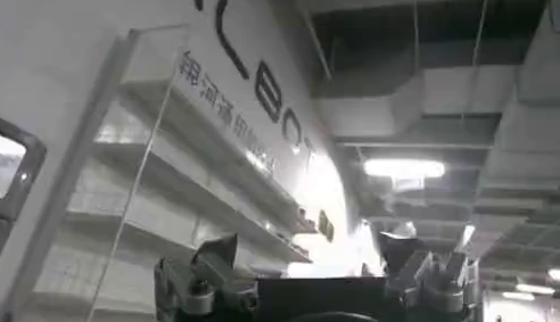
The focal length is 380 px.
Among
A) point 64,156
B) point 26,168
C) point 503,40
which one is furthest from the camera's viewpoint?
point 503,40

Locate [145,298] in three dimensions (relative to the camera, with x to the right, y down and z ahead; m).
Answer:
(-0.799, 0.815, 2.270)

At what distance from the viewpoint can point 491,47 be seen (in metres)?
4.971

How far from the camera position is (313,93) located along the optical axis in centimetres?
584.1

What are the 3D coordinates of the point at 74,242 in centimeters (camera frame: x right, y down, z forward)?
(-90.8, 36.1, 169.7)

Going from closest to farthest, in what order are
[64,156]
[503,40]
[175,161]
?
[64,156] < [175,161] < [503,40]

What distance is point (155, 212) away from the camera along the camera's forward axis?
2.365m

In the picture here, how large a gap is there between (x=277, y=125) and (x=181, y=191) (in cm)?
220.5

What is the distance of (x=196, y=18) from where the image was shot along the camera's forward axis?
2786 millimetres

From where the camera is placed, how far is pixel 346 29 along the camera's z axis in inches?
217.74

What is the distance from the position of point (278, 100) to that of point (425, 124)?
3.568m

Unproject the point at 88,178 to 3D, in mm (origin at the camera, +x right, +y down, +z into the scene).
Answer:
(-894, 79, 1785)

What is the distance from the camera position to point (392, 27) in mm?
5261

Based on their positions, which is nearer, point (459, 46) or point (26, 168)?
point (26, 168)

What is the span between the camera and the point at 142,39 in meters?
2.053

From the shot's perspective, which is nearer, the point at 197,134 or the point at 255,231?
the point at 197,134

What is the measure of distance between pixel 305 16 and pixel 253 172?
8.394 ft

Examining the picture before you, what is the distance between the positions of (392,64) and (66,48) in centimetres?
496.3

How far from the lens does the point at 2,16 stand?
59.40 inches

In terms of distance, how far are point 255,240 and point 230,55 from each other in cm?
176.6

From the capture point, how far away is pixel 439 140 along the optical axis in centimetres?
663.0

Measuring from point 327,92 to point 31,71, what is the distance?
4782mm

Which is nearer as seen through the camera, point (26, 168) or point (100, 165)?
point (26, 168)
